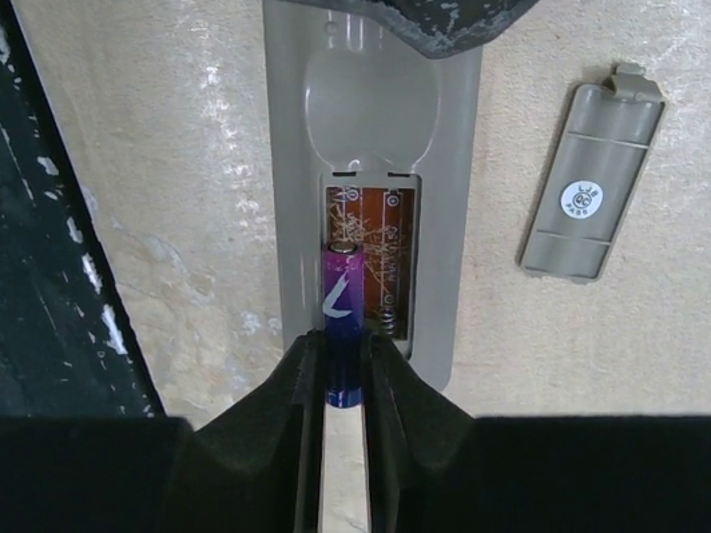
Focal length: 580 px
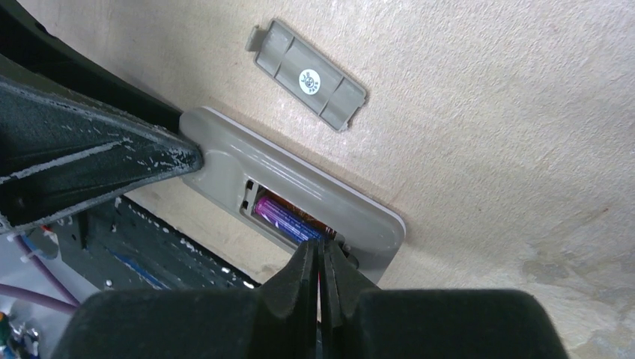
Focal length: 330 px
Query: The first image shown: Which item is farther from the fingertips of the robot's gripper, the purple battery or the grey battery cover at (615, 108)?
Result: The grey battery cover.
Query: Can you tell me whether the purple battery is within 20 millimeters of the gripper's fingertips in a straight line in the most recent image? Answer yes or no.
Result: No.
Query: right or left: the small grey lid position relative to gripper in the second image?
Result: Left.
